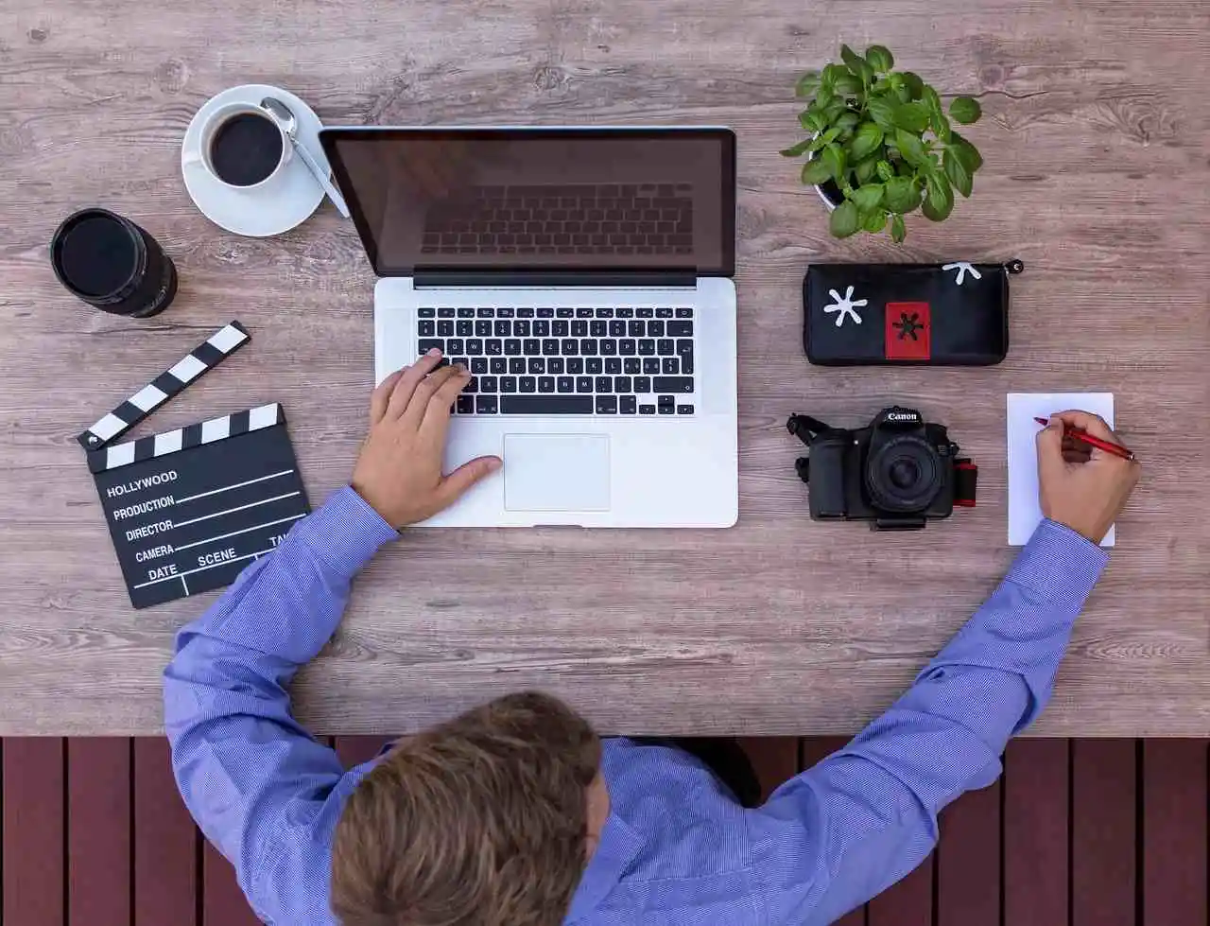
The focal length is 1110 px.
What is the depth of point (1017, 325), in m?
1.079
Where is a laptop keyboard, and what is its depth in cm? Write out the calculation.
Location: (566, 358)
Edge pixels: (419, 350), (695, 369)
Apparent size = sqrt((695 - 419)^2 + (369 - 350)^2) = 277 px
True size ≈ 26.8 cm
Distance from the camera = focal length * true size / apparent size = 1110 * 26.8 / 277 = 107.4 cm
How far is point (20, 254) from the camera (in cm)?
109.1
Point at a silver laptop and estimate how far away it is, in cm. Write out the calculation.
Location: (564, 312)
Edge pixels: (437, 131), (717, 527)
Apparent size = sqrt((717 - 437)^2 + (527 - 131)^2) = 485 px
True size ≈ 46.9 cm
Distance from the camera = focal length * true size / apparent size = 1110 * 46.9 / 485 = 107.3 cm
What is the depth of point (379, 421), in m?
1.053
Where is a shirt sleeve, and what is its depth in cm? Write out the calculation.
Location: (250, 687)
Edge pixels: (215, 843), (334, 494)
Apparent size = sqrt((334 - 215)^2 + (843 - 494)^2) = 369 px
True size ≈ 34.3 cm
Distance from the camera = focal length * true size / apparent size = 1110 * 34.3 / 369 = 103.2 cm
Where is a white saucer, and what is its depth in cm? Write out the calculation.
Location: (267, 198)
Edge pixels: (255, 236), (258, 83)
Apparent size = sqrt((258 - 255)^2 + (236 - 83)^2) = 153 px
True size ≈ 14.7 cm
Distance from the camera = focal length * true size / apparent size = 1110 * 14.7 / 153 = 106.6 cm
